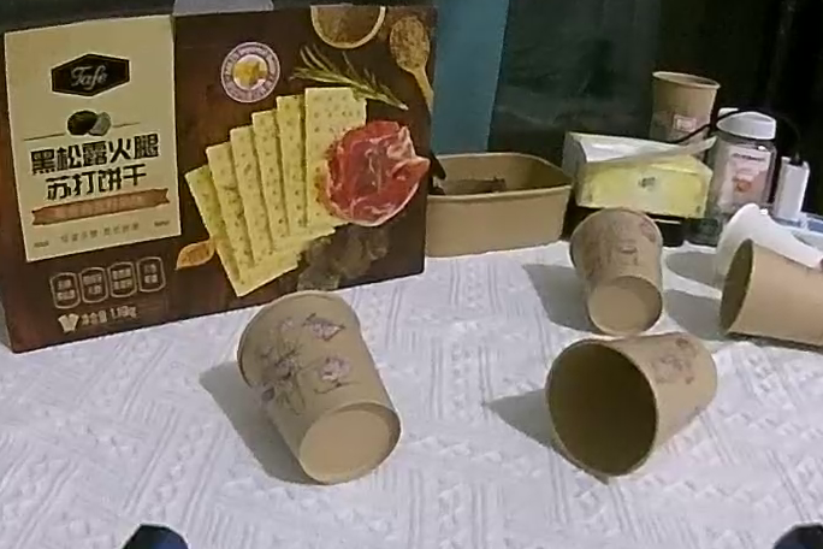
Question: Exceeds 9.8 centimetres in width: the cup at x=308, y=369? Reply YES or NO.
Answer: NO

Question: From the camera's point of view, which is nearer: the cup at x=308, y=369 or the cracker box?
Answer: the cup

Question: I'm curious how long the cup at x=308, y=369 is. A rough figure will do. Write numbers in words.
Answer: ten centimetres

